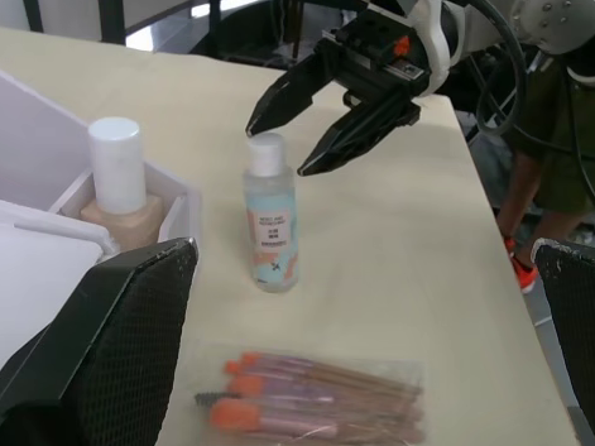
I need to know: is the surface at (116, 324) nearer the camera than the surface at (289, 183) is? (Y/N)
Y
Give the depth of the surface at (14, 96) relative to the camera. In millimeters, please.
Roughly 265 millimetres from the viewpoint.
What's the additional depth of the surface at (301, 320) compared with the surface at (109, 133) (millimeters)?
The surface at (301, 320) sits 76 millimetres further back.
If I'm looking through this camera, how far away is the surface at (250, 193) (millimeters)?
Estimated at 290 millimetres.
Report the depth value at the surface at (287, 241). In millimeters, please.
299 millimetres from the camera.
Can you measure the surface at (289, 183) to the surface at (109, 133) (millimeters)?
The distance is about 98 millimetres.
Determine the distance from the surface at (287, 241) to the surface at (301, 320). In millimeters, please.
The distance is about 52 millimetres.
